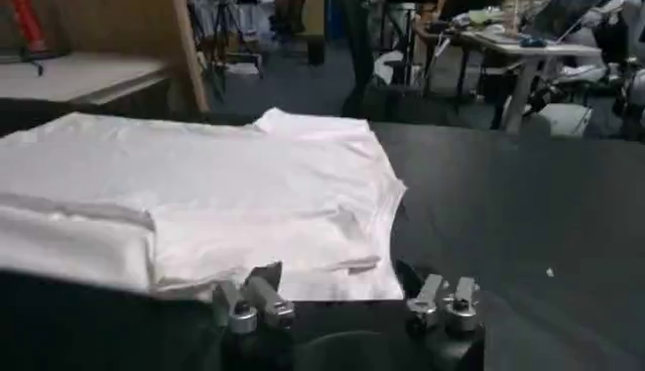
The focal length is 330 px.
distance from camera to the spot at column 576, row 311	9.8 inches
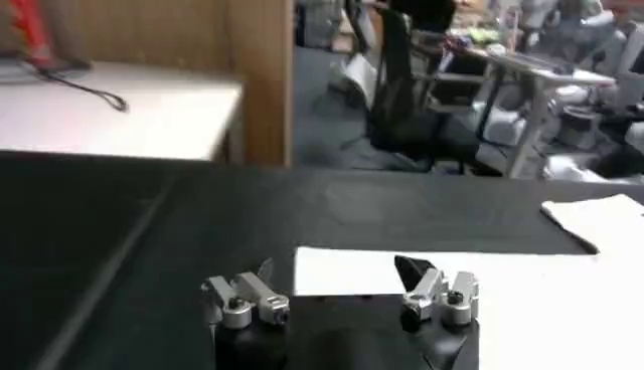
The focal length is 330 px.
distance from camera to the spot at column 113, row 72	37.7 inches
